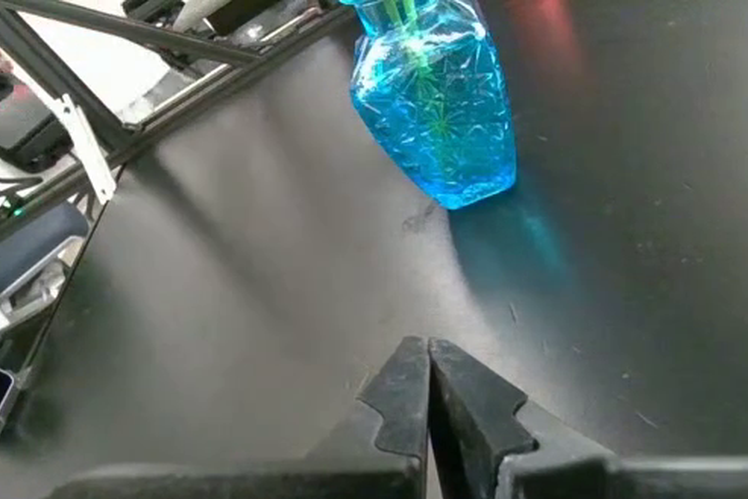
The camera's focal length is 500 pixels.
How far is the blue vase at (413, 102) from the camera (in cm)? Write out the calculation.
Physical size ≈ 6.9 cm
Endpoints: (357, 109), (506, 91)
Apparent size = √((506 - 357)² + (109 - 91)²) = 150 px
Depth = focal length · physical size / apparent size = 500 · 6.9 / 150 = 23.0 cm
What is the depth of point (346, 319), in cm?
26.8
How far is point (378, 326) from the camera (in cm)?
25.3
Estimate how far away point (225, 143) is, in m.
0.556
